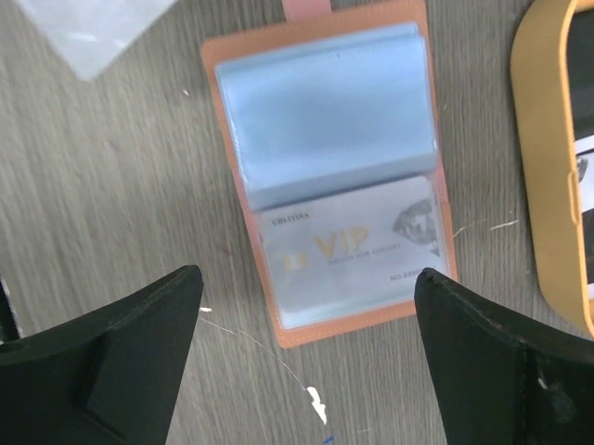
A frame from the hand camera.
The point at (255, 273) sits 8.4 inches from the camera.
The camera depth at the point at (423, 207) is 7.9 inches.
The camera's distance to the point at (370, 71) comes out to 7.2 inches.
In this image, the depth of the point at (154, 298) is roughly 4.3 inches.
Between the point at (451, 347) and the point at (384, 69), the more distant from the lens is the point at (384, 69).
